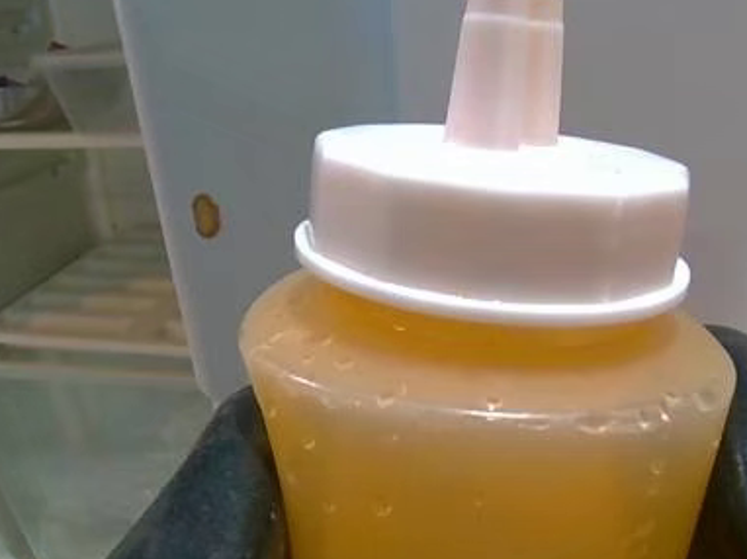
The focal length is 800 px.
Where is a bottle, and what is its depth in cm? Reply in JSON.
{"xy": [491, 395], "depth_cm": 5.9}
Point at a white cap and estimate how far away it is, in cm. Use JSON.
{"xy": [487, 215], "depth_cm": 5.8}
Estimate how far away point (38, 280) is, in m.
0.75
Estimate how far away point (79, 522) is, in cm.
69.9
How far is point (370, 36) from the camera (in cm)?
24.7
